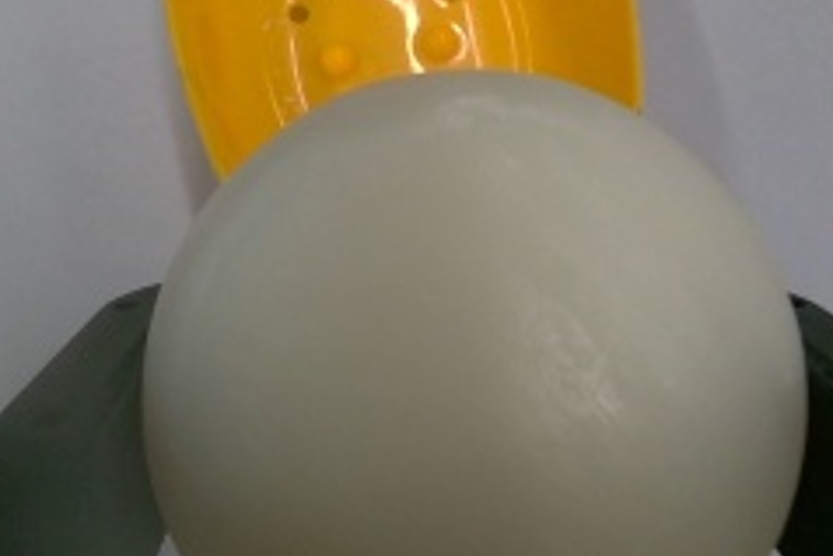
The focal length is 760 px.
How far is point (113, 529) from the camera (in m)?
0.07
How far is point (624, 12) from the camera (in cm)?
15.7
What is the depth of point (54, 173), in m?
0.17
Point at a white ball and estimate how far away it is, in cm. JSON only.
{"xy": [474, 351], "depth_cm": 6.6}
